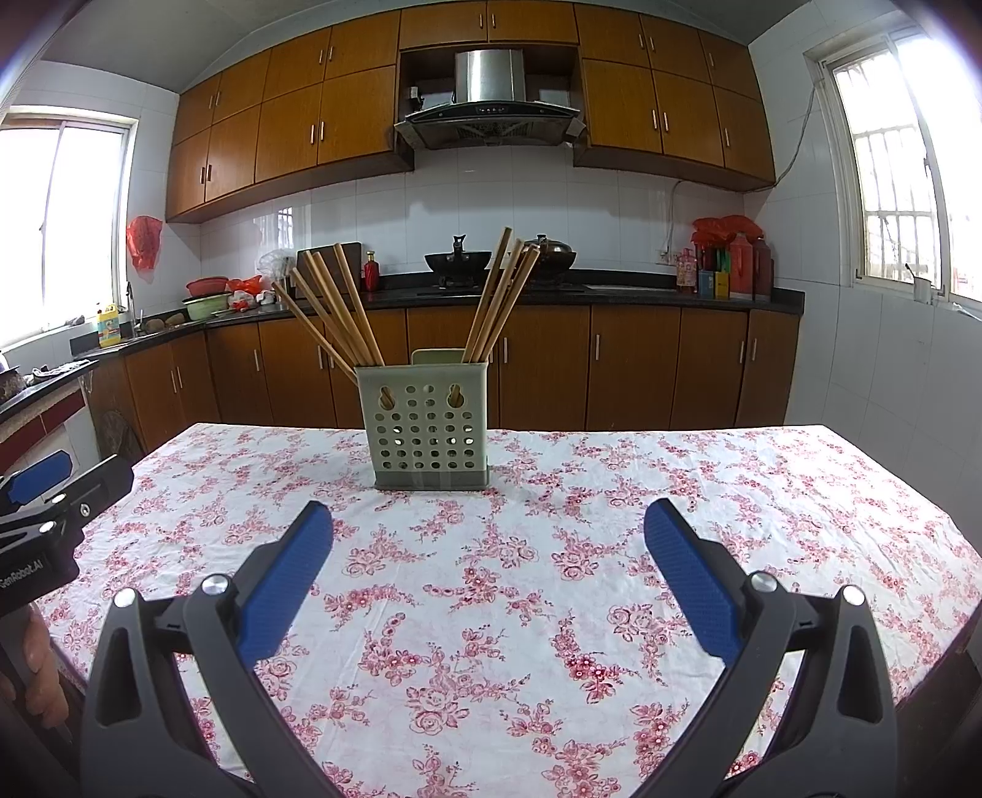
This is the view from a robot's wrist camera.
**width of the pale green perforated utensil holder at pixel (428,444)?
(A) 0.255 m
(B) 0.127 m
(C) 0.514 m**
B

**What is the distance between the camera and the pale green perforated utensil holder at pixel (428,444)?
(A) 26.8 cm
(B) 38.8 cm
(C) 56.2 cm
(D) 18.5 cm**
B

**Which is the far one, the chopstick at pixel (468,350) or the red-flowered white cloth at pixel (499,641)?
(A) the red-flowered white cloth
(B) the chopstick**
B

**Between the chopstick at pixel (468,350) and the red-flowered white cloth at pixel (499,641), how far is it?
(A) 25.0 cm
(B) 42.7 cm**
A

